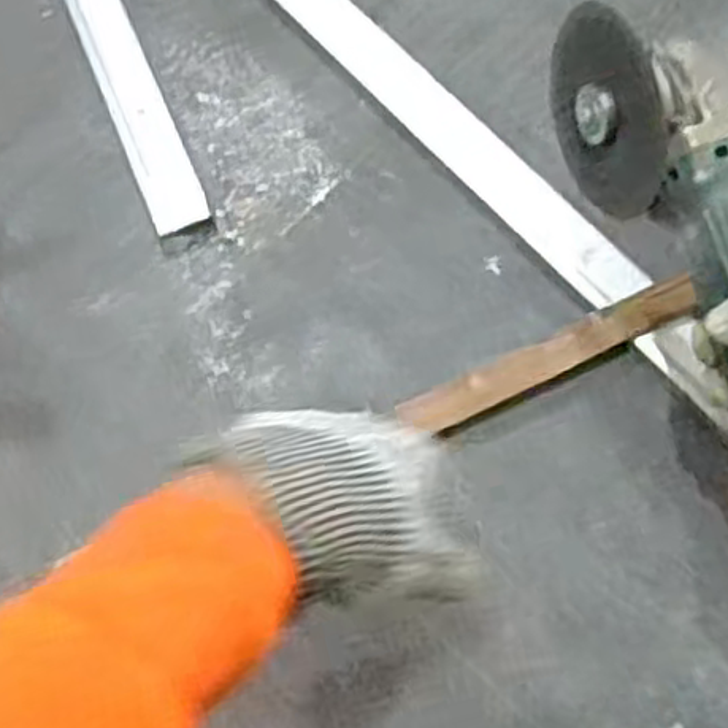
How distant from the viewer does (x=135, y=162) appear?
702 millimetres

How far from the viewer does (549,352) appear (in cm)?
65.1

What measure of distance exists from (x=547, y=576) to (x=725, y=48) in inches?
15.81

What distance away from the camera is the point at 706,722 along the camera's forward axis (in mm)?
619

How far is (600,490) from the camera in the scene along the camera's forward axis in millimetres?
656

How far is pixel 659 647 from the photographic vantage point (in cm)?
63.2

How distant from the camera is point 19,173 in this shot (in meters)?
0.70

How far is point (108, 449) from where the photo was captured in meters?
0.66

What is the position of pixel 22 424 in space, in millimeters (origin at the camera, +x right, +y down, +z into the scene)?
(-223, 39, 667)

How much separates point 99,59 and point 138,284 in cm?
17.6

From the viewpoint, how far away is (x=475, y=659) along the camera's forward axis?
622mm

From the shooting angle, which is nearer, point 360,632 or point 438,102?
point 360,632

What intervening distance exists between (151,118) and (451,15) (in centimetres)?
23.9

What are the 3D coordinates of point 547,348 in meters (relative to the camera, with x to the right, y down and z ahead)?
(0.111, -0.011, 0.652)

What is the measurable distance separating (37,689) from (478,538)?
0.41 meters

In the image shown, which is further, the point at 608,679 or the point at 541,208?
the point at 541,208

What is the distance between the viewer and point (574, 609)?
635mm

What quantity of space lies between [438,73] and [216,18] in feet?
0.56

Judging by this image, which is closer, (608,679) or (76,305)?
(608,679)

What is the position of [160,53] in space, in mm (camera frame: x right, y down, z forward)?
(-152, -233, 754)

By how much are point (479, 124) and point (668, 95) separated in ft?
0.78
